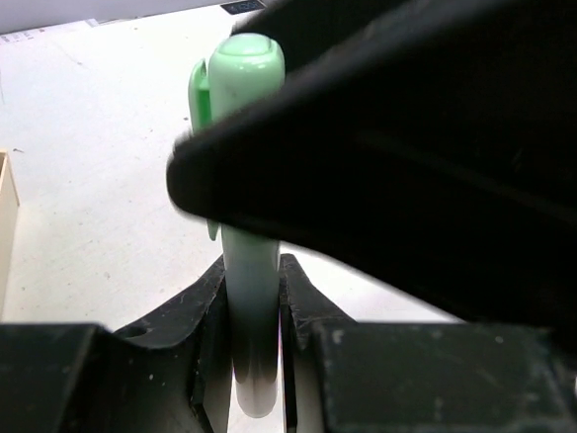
Which is nearer to the camera, would you say: the surface at [408, 354] or the surface at [118, 279]?
The surface at [408, 354] is the nearer one.
What's the range from the camera to the surface at [49, 143]?
It's 42.5 centimeters away.
Who's closer to the camera, the surface at [506, 21] or the surface at [54, 298]?
The surface at [506, 21] is nearer.
The surface at [24, 371] — depth?
It's about 3.1 centimeters away.
Estimate the distance from the camera to the surface at [38, 315].
Somewhere near 32.3 centimeters.
I need the actual distance from the surface at [49, 143] to the surface at [118, 279], not the on-screen one.
roughly 18.7 centimeters
